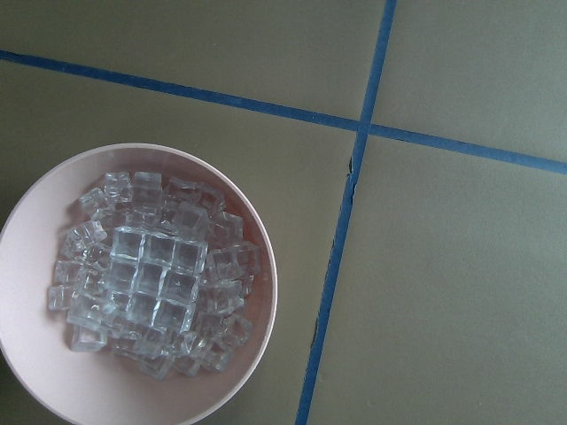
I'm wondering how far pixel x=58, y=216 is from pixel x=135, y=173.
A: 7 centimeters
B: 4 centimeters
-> A
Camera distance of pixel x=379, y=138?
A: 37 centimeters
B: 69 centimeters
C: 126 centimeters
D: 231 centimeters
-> A
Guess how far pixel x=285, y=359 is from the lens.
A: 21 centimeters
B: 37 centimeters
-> B
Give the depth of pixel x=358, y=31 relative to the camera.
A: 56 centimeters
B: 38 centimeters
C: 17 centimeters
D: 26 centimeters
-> B
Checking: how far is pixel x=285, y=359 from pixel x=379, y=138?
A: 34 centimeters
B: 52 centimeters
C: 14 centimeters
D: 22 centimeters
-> D
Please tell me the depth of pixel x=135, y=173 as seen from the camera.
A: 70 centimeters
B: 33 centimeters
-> B
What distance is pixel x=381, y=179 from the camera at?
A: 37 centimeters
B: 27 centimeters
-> A
